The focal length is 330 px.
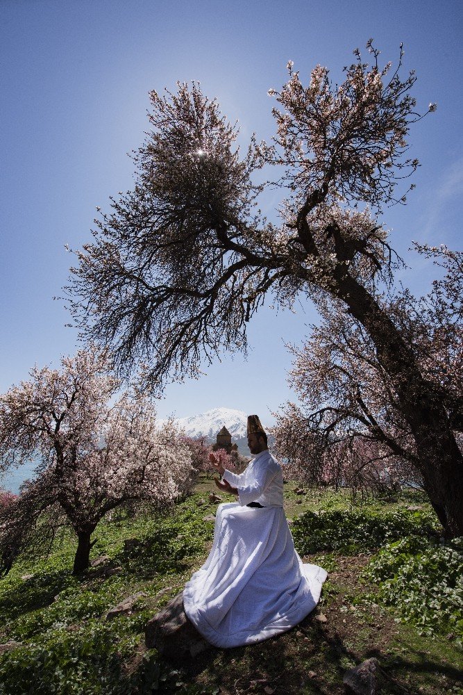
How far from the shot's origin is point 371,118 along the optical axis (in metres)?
8.84

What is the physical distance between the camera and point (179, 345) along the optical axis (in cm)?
1072

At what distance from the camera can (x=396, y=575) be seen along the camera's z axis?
6191mm

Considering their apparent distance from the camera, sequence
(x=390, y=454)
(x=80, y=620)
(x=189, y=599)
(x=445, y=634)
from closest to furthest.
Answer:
(x=445, y=634) → (x=189, y=599) → (x=80, y=620) → (x=390, y=454)

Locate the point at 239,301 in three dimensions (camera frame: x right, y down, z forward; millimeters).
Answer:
(270, -1630, 11633)

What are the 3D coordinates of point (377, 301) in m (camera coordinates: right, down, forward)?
(5.16, -1.62, 11.59)

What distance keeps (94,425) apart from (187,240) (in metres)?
9.26

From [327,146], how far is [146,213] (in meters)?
5.46

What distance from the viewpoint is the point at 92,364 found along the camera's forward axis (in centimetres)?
1490

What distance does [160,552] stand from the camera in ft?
43.1

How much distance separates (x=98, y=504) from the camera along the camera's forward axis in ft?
44.3

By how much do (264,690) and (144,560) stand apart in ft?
33.6

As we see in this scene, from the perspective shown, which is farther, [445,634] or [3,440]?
[3,440]

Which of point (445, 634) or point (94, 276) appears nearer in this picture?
point (445, 634)

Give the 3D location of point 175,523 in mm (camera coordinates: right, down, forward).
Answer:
(-3230, 10110, 18922)

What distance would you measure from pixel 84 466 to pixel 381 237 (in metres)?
14.8

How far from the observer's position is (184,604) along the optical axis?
5.26 m

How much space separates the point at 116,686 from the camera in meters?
4.37

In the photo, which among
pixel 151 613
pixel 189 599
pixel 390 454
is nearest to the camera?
pixel 189 599

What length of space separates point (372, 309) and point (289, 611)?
6859 millimetres

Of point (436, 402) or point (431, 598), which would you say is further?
point (436, 402)

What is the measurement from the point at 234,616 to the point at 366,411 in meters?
8.20

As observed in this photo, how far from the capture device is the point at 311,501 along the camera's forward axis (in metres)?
21.4
